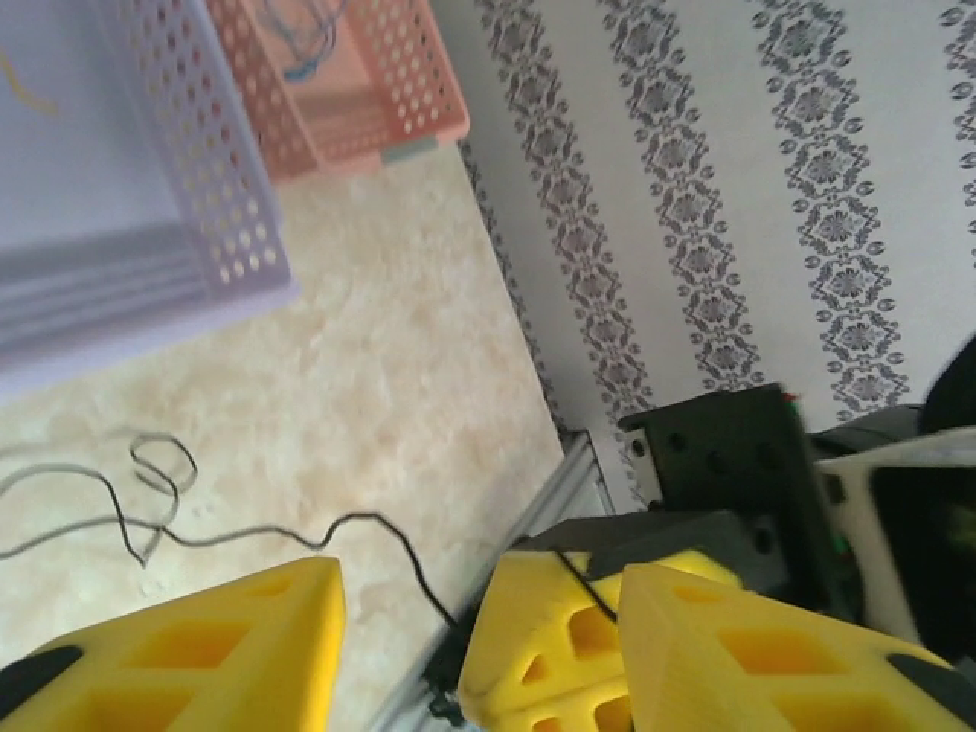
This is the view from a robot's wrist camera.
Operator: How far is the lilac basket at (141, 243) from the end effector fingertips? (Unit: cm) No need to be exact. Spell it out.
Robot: Thirty-six centimetres
